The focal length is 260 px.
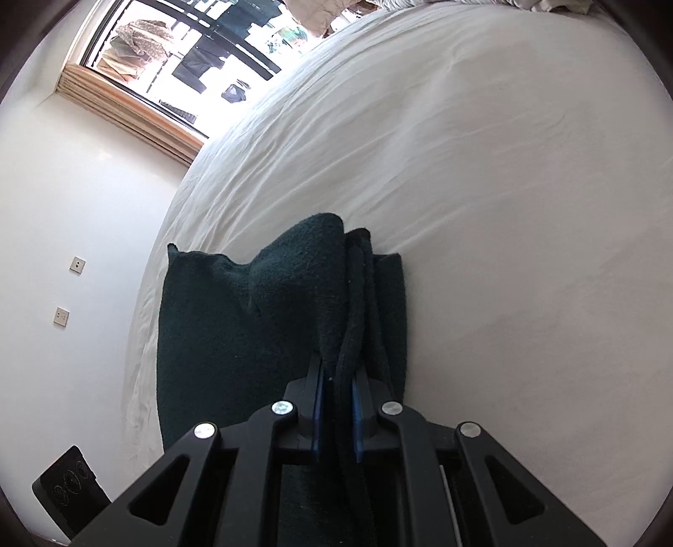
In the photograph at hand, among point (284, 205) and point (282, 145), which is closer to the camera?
point (284, 205)

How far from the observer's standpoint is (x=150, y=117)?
1273mm

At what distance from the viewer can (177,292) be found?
0.621 ft

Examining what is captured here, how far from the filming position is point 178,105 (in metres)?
1.984

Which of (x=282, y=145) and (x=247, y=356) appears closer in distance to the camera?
(x=247, y=356)

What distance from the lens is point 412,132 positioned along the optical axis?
176 mm

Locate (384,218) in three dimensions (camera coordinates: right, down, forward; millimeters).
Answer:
(30, -46, 160)

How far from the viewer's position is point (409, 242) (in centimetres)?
14.3

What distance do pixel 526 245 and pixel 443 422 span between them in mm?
92

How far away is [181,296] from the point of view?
186 millimetres

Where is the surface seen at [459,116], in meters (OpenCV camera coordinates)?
(0.095, -0.135, 0.151)

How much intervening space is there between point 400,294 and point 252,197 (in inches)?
10.07

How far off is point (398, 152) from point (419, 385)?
0.164 metres

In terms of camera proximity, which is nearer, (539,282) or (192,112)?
(539,282)

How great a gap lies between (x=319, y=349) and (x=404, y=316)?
4.4 centimetres

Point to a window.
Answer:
(168, 63)

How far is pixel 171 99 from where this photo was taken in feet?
6.203

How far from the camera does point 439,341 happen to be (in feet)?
0.371
